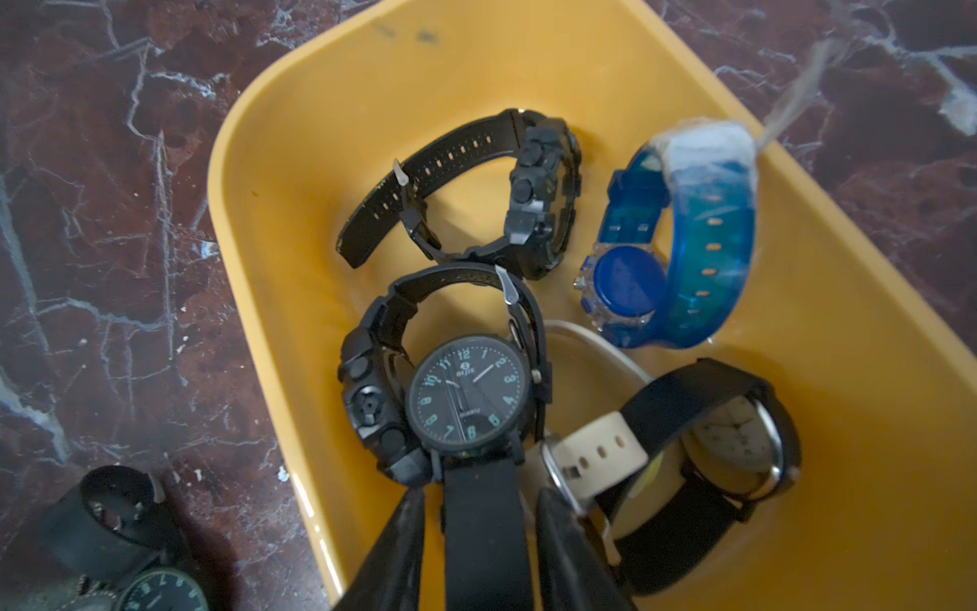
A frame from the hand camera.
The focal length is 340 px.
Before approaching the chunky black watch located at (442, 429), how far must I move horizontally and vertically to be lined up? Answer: 11 mm to the left, 14 mm up
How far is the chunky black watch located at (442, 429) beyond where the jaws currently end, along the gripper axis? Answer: about 12 mm
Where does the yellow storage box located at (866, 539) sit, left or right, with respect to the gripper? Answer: right
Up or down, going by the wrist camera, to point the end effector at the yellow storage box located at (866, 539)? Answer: down
